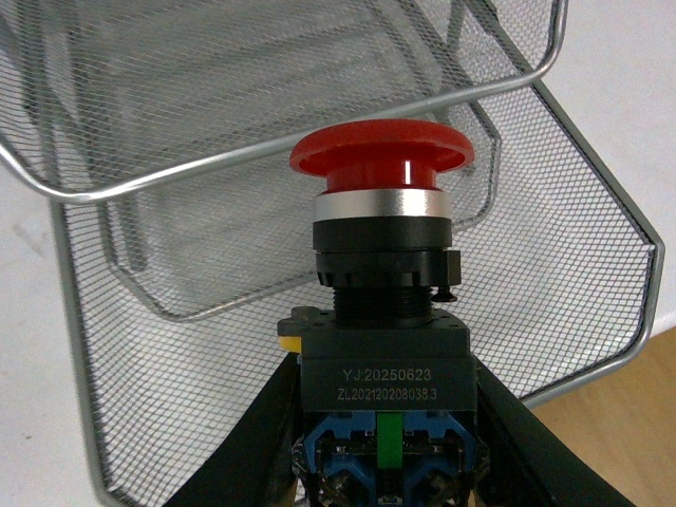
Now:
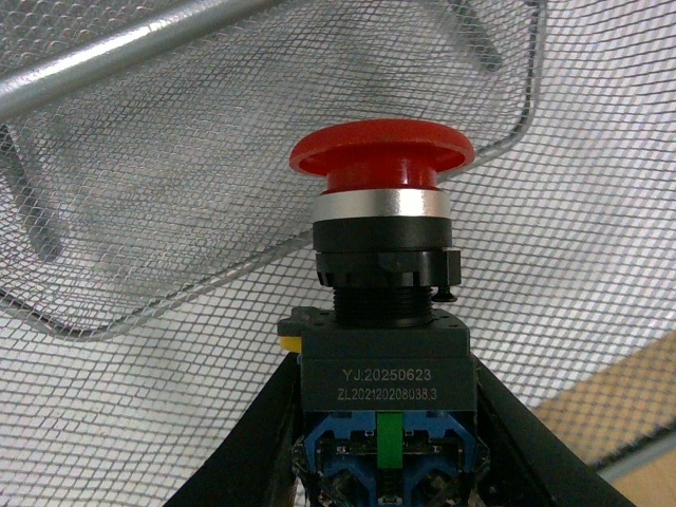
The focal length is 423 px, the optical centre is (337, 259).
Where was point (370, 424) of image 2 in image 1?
moved
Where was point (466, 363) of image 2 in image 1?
on the gripper
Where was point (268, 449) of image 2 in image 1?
on the gripper
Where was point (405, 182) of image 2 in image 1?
moved
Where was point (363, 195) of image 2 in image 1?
moved
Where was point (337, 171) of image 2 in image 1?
on the gripper
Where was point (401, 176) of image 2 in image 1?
moved
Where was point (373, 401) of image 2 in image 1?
moved
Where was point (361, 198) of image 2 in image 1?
moved
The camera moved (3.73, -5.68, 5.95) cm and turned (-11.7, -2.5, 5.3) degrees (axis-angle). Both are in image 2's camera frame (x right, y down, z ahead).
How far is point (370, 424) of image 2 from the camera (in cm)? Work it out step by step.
In image 1: it moved, so can't triangulate
Depth ~ 7.8 cm
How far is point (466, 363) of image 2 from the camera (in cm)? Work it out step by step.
In image 1: it moves with the camera, so can't triangulate
Depth ~ 7.6 cm
